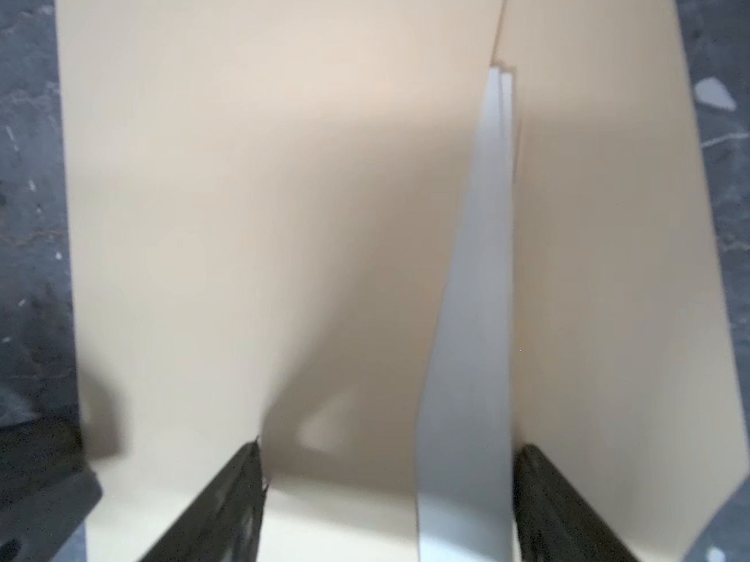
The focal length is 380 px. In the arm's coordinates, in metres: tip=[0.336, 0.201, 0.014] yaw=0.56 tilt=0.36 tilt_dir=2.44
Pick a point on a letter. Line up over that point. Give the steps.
Letter: at (469, 315)
Going straight down, the gripper lands at: (386, 450)
Offset right in the picture ≈ 0.020 m
Offset up in the picture ≈ 0.034 m
Picture right, in the arm's axes = (cos(yaw), sin(yaw)) = (cos(0.56), sin(0.56)) = (0.847, 0.531)
Picture up, in the arm's axes = (-sin(yaw), cos(yaw)) = (-0.531, 0.847)
Move = offset right × picture right + offset up × picture up = 0.020 × (0.847, 0.531) + 0.034 × (-0.531, 0.847) = (-0.001, 0.039) m
Goal = tip + move = (0.336, 0.201) + (-0.001, 0.039) = (0.335, 0.240) m
Length of the move = √((-0.001)² + 0.039²) = 0.039 m
Lined up already (within 0.02 m)? 0.039 ≥ 0.02, so no
